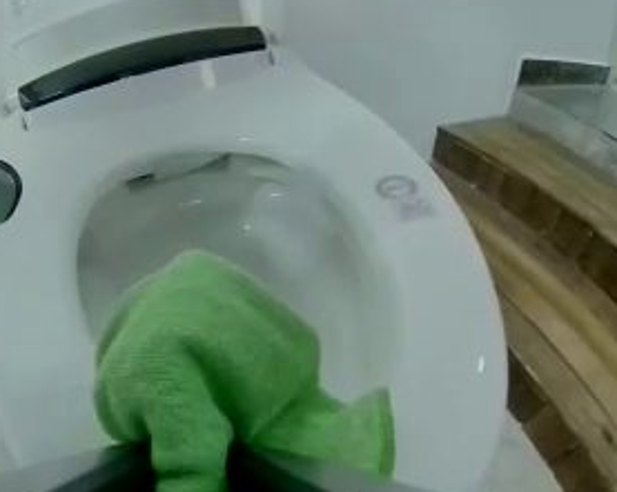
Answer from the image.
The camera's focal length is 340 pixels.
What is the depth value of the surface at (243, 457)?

8.4 cm

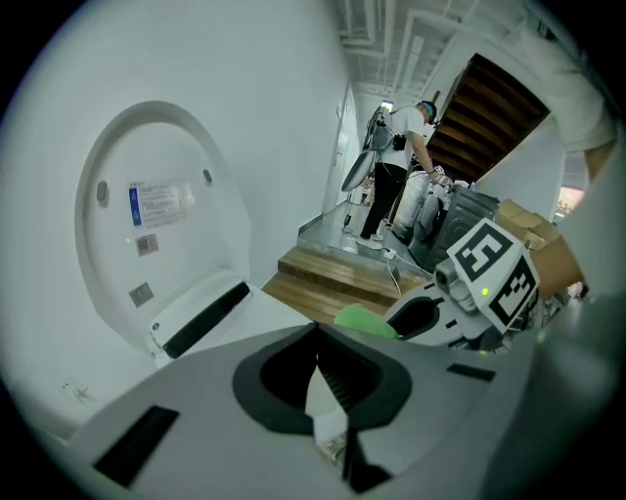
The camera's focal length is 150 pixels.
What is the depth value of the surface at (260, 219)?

81.3 cm

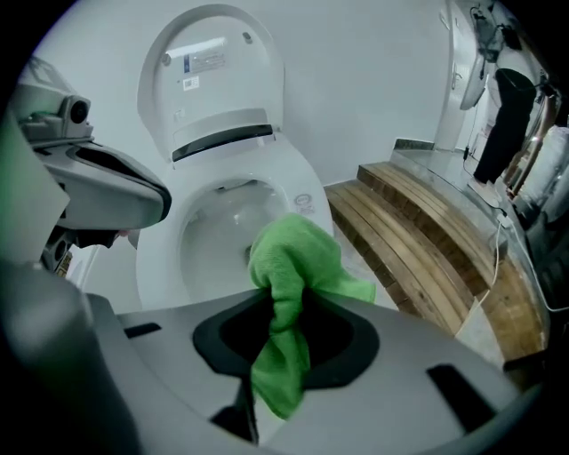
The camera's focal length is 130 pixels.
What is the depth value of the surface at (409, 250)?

46.4 cm

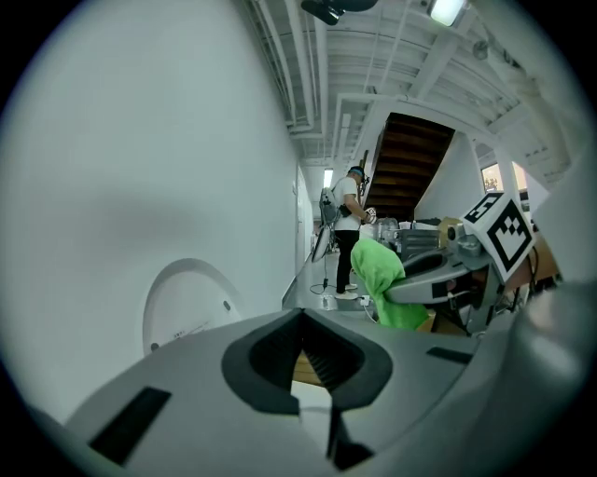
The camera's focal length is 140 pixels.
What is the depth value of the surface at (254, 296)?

82.1 cm

